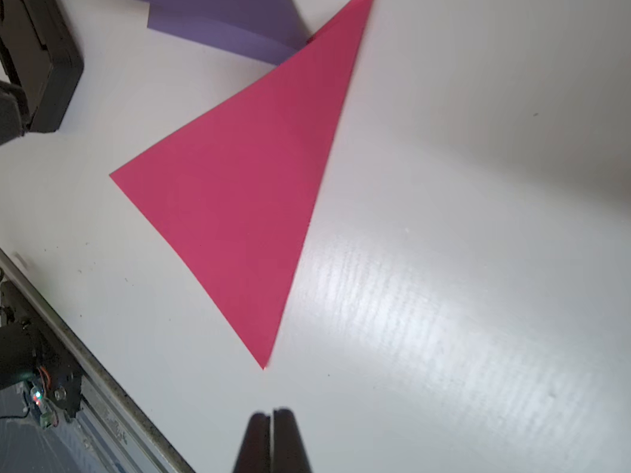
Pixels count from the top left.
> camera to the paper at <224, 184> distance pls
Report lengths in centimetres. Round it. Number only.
23
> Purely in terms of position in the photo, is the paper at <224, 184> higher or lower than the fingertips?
higher
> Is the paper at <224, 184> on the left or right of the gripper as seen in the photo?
left
